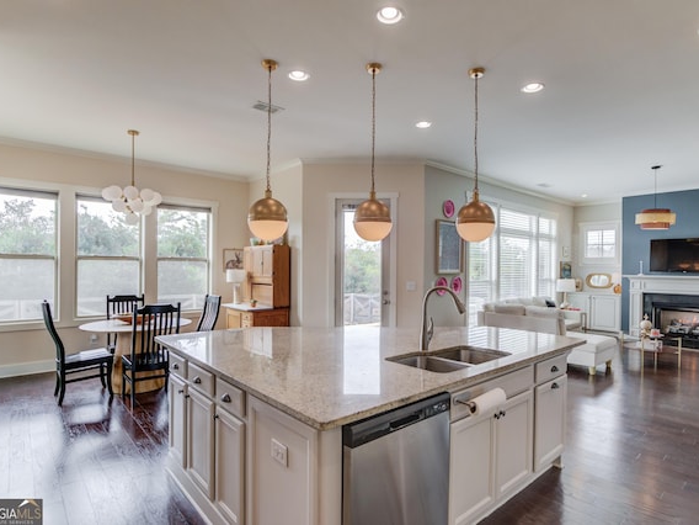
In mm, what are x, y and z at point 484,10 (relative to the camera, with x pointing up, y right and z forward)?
(1427, 765, 2267)

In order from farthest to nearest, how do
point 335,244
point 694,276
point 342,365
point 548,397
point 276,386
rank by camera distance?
point 694,276 > point 335,244 > point 548,397 > point 342,365 > point 276,386

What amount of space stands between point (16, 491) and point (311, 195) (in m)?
4.10

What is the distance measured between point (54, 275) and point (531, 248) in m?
7.77

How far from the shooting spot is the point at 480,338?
2.92m

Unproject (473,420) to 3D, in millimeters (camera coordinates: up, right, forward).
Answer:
(-804, 630, 2033)

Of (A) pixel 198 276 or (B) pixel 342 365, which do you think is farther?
(A) pixel 198 276

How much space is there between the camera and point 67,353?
207 inches

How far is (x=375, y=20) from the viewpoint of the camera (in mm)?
2372

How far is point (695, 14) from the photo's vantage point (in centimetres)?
224

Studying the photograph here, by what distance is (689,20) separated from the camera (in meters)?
2.30

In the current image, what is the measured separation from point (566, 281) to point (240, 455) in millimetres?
8021

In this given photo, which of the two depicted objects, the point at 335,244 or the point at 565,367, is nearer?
the point at 565,367

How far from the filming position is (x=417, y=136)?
14.9ft

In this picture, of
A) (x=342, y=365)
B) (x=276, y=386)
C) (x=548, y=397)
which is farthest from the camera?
(x=548, y=397)

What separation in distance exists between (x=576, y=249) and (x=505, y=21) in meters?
8.03

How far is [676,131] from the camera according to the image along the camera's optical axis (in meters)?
4.22

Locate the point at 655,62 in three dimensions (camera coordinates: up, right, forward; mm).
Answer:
(1411, 2160, 2795)

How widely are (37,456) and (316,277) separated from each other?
11.0 ft

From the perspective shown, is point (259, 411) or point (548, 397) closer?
point (259, 411)

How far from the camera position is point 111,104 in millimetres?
3756

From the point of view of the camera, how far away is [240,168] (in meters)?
6.18

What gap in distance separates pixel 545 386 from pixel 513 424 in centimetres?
42
